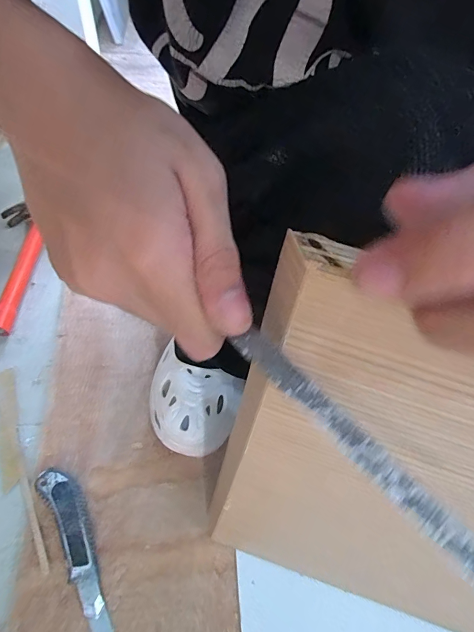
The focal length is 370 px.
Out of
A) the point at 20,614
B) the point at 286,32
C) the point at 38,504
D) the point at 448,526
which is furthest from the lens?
the point at 38,504

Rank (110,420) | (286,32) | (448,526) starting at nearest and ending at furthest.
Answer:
1. (448,526)
2. (286,32)
3. (110,420)

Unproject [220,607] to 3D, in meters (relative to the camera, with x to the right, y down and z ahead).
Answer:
(-0.017, 0.294, 0.371)

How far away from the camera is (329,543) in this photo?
0.403 m

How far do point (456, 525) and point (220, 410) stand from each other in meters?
0.351

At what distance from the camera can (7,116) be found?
0.161 metres

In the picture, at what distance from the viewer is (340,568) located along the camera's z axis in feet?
1.254

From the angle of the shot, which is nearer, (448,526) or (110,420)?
(448,526)

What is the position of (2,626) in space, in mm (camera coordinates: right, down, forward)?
(-227, 299, 358)

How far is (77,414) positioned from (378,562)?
38.1 centimetres

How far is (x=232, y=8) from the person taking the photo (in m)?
0.185

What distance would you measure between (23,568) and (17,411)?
0.181 meters

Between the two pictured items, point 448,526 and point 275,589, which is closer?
point 448,526

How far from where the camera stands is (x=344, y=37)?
188mm

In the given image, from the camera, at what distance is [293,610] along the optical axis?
37.4 cm

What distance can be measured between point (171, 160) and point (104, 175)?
0.080ft

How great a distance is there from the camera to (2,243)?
25.19 inches

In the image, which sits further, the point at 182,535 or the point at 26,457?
the point at 26,457

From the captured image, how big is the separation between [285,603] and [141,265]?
40.9 cm

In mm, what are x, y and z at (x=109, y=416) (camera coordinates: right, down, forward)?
(-163, 128, 472)

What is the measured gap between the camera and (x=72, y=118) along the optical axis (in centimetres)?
14.7

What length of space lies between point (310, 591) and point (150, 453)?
0.747ft

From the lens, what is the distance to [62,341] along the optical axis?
52.6cm
